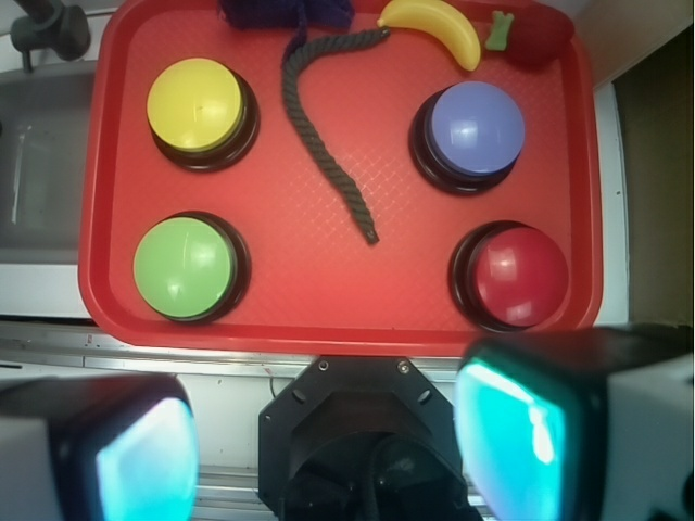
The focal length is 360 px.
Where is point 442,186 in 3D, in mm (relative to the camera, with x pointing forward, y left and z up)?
(279, -88, 62)

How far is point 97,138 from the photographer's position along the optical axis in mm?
269

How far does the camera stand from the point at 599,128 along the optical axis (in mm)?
303

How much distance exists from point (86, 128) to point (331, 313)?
10.07 inches

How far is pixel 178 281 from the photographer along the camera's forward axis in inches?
9.44

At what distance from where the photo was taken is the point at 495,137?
25.3 centimetres

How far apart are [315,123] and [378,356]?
0.622ft

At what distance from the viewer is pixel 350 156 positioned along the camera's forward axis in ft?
0.937

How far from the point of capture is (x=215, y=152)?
265 mm

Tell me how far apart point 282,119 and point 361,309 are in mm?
164

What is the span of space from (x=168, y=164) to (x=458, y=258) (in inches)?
9.40

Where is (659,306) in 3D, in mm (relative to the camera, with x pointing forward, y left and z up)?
(273, -274, -34)

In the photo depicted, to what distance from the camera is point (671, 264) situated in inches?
10.37

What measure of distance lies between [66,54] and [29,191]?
4.79 inches

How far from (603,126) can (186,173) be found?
1.203 ft

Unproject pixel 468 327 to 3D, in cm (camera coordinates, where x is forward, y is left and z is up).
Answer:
(28.3, -11.0, -4.9)

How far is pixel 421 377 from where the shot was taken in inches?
10.43

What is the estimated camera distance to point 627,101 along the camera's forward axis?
29.9cm
